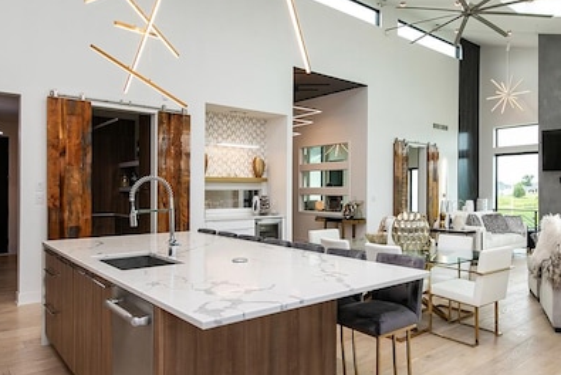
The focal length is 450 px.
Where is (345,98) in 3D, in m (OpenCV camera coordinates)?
(1.34, -1.78, 9.06)

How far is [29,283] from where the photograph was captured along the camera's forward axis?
5168 millimetres

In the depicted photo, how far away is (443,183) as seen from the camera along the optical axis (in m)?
10.4

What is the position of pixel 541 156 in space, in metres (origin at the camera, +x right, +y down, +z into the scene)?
(5.32, -0.62, 8.78)

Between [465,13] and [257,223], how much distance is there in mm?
4217

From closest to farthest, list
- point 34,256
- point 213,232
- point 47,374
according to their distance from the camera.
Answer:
point 47,374 < point 213,232 < point 34,256

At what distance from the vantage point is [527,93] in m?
10.4

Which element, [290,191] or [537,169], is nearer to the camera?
[290,191]

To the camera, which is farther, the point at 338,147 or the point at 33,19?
the point at 338,147

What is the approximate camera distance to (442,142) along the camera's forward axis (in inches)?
407

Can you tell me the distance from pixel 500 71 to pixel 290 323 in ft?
36.4

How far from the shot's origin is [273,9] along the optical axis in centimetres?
735

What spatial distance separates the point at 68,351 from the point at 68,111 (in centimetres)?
335

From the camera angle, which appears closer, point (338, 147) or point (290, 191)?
point (290, 191)

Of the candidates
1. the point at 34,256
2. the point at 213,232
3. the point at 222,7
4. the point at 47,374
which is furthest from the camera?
the point at 222,7

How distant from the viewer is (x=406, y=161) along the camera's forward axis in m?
9.34

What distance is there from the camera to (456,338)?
12.2ft

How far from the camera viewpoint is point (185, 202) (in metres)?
6.30

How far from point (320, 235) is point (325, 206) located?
15.2ft

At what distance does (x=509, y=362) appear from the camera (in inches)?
124

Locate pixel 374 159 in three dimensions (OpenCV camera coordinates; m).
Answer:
(1.87, -0.54, 8.78)

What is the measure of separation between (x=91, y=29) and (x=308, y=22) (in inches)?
139

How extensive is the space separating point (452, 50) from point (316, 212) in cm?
525
